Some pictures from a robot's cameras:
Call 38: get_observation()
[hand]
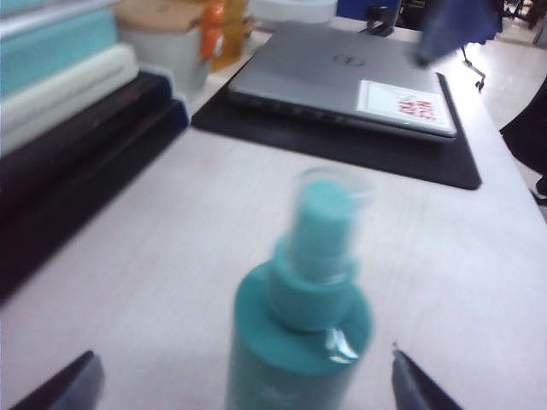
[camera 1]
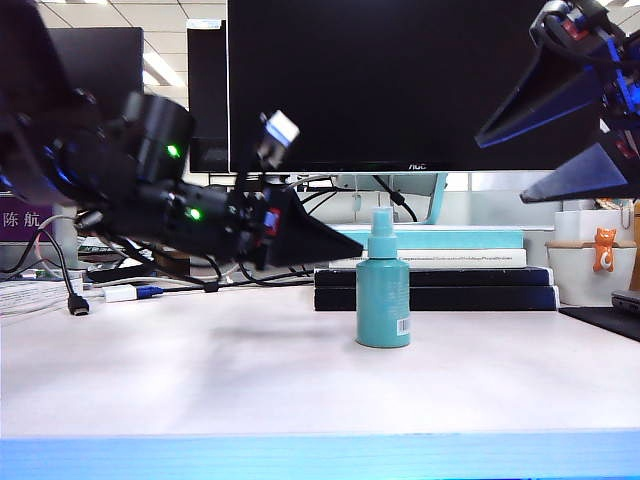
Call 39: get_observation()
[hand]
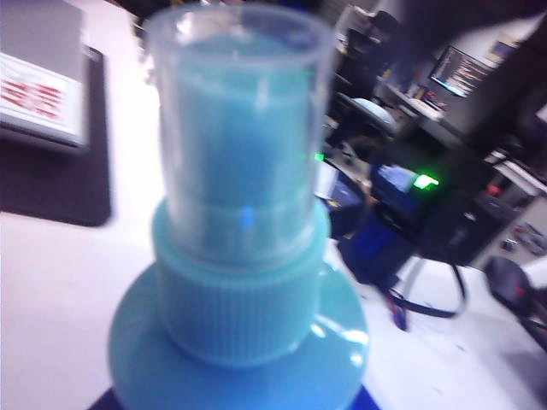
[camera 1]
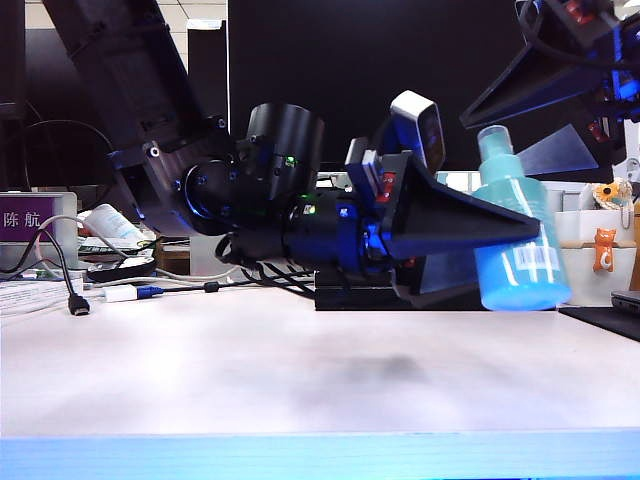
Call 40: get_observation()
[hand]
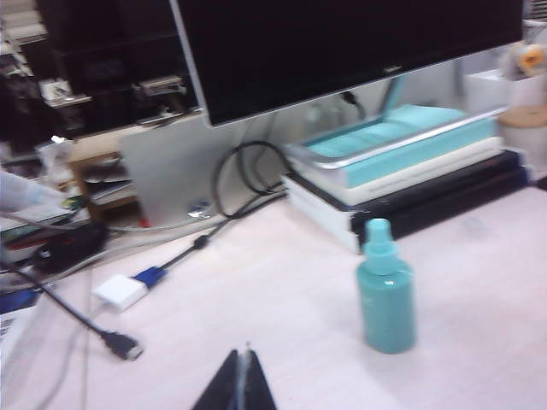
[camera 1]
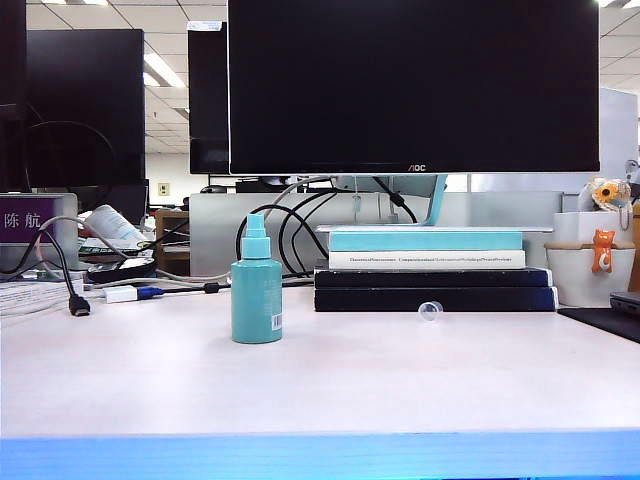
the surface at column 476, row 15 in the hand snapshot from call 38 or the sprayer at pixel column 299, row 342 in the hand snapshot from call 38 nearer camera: sprayer at pixel column 299, row 342 in the hand snapshot from call 38
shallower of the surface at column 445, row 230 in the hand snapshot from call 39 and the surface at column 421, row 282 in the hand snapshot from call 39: surface at column 445, row 230 in the hand snapshot from call 39
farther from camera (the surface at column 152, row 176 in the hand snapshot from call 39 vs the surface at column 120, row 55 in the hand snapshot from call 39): surface at column 120, row 55 in the hand snapshot from call 39
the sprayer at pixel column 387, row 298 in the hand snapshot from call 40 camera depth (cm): 30.9
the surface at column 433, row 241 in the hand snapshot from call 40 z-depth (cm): 47.5
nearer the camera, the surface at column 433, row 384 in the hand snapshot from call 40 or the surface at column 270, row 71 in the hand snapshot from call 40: surface at column 433, row 384 in the hand snapshot from call 40
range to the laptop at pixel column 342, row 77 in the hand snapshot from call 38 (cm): 44.6
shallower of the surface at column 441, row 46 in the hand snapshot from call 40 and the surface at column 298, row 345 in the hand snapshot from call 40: surface at column 298, row 345 in the hand snapshot from call 40
